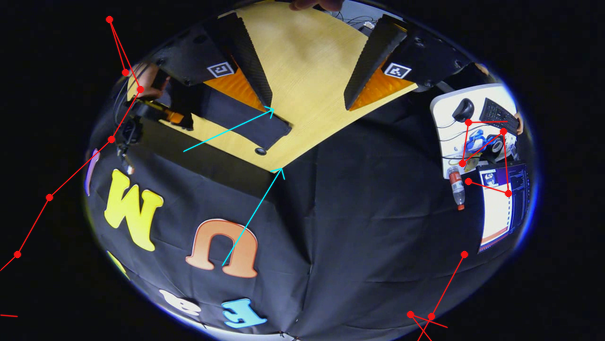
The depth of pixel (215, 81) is 8 centimeters.
